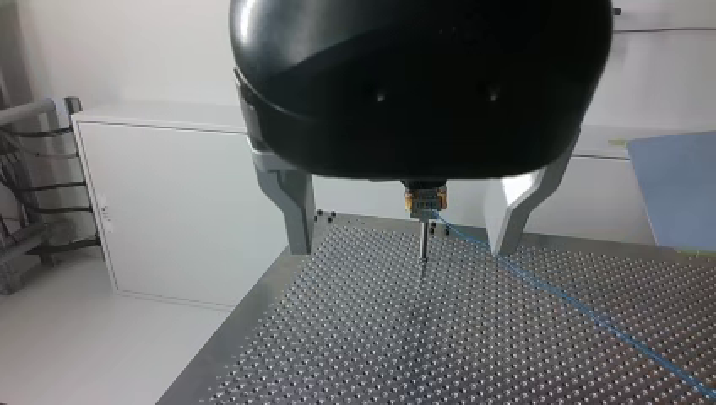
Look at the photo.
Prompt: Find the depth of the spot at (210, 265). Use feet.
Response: 6.1

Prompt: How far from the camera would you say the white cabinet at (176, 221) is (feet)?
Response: 5.9

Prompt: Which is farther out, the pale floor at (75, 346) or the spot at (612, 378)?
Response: pale floor at (75, 346)

